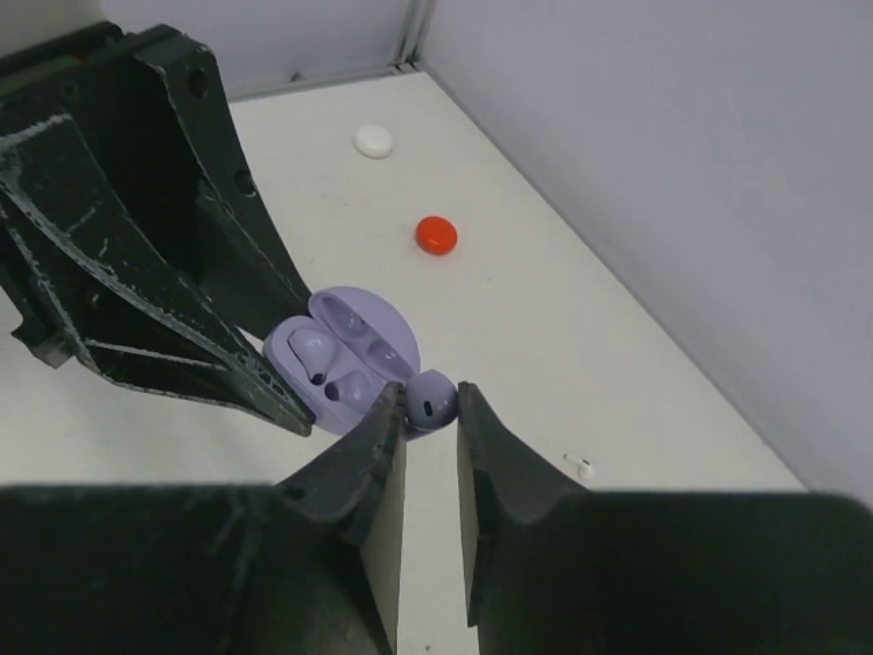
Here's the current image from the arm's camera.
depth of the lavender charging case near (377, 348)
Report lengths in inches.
7.2 inches
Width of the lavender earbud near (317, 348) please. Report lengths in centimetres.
1.3 centimetres
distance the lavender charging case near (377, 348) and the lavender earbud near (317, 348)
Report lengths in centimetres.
2.1 centimetres
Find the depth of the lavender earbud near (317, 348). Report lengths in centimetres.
17.5 centimetres
